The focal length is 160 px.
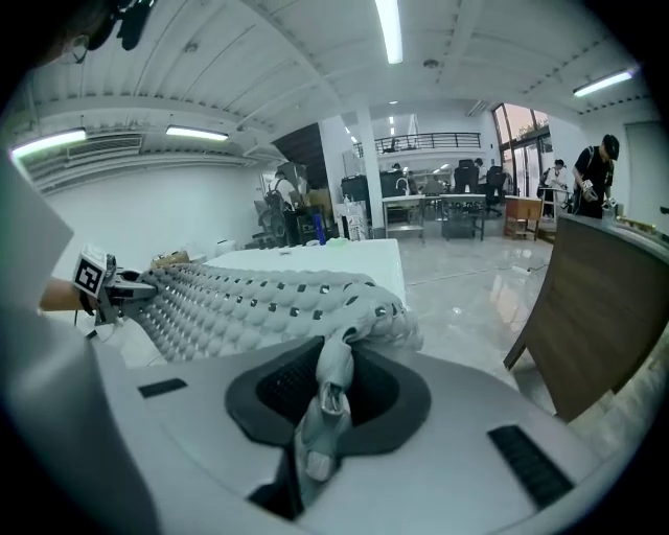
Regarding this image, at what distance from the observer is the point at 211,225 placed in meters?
3.165

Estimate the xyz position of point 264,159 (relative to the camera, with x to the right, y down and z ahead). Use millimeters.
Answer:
(-1978, -2908, 3878)

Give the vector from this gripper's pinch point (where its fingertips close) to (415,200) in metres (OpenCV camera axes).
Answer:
(1.324, -1.030, 2.193)

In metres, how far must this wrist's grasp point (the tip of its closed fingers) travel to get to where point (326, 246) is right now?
0.856

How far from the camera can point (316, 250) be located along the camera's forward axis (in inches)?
36.61

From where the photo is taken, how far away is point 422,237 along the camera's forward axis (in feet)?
8.317

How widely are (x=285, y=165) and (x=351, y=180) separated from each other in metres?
1.558

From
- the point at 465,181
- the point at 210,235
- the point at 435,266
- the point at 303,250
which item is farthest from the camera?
the point at 210,235

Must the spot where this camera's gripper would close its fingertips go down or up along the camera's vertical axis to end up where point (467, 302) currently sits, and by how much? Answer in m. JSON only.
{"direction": "down", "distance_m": 0.278}

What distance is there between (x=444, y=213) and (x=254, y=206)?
4.759 metres

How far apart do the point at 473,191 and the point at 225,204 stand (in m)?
5.538

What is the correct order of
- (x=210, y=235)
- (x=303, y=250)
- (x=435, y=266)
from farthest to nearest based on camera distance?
(x=210, y=235) > (x=435, y=266) > (x=303, y=250)

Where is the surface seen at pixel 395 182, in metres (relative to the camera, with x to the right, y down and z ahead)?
(1.084, -1.375, 2.512)

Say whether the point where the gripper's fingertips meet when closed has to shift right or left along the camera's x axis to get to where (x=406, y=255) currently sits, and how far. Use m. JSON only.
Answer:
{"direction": "right", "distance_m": 0.993}

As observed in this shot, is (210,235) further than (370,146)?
Yes

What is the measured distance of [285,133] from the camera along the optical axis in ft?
9.034

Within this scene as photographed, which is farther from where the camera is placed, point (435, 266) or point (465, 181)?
point (465, 181)

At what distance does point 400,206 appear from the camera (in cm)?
267.9

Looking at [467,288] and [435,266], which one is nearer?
[467,288]

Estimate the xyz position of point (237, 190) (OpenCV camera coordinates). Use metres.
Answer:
(-2.608, -1.897, 3.705)

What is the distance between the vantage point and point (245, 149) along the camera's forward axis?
3.187m

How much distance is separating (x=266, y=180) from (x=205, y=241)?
2.716m

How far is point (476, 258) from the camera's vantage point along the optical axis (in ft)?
5.172

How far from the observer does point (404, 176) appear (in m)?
2.437

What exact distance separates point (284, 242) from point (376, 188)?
1894mm

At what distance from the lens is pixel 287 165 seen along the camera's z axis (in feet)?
10.296

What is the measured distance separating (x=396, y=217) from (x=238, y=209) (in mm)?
3938
